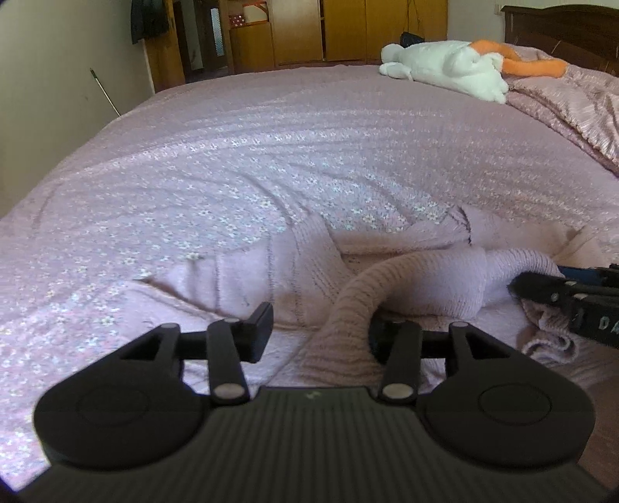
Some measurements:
bed pixel	<271, 147>
